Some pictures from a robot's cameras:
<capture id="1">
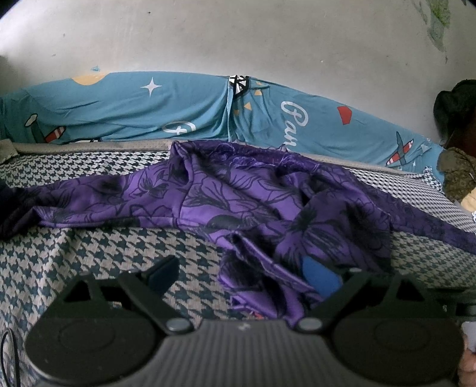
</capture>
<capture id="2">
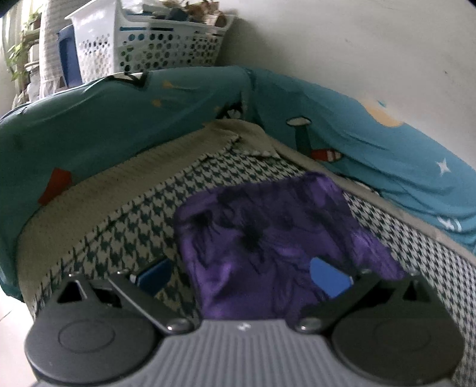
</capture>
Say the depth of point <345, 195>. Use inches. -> 16
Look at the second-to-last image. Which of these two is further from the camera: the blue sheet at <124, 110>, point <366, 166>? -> point <366, 166>
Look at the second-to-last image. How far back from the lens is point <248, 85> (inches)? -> 20
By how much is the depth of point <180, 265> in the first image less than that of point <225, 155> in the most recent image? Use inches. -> 8
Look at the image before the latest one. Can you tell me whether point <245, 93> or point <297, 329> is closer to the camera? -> point <297, 329>
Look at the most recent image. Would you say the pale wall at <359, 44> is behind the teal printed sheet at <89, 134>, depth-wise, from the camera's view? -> Yes.
